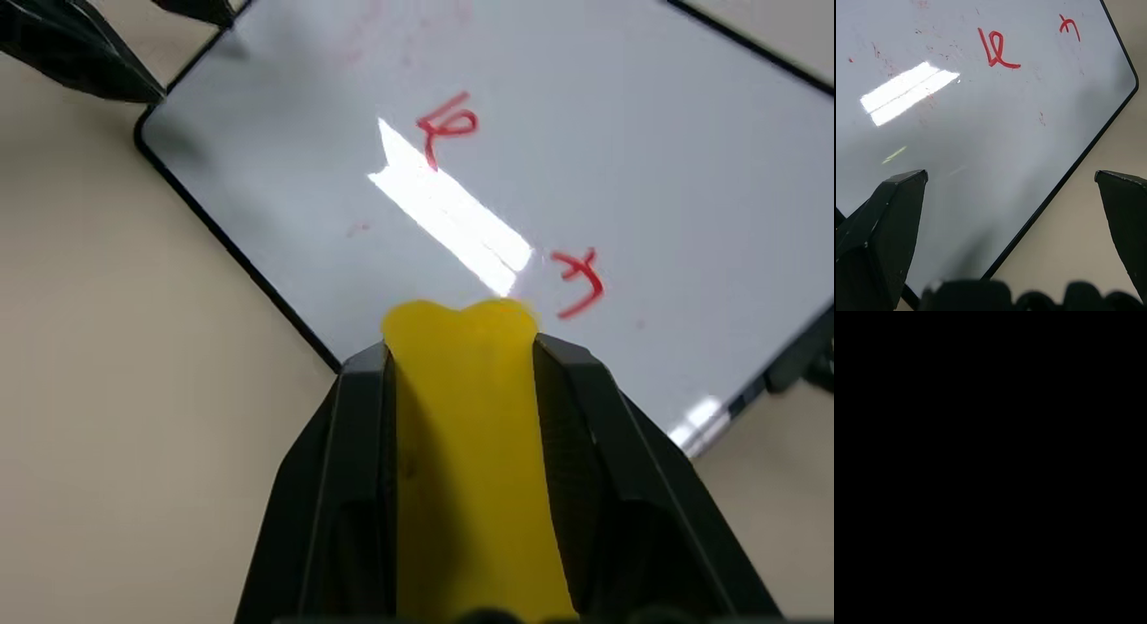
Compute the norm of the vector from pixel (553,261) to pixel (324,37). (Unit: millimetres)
Close to 146 mm.

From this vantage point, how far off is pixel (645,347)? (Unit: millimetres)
179 mm, roughly.

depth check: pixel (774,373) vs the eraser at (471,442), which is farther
Pixel (774,373) is farther.

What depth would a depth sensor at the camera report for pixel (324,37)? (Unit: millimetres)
It's 232 mm away.

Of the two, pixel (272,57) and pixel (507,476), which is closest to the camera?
Pixel (507,476) sits closer.

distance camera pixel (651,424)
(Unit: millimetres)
71 mm or so.

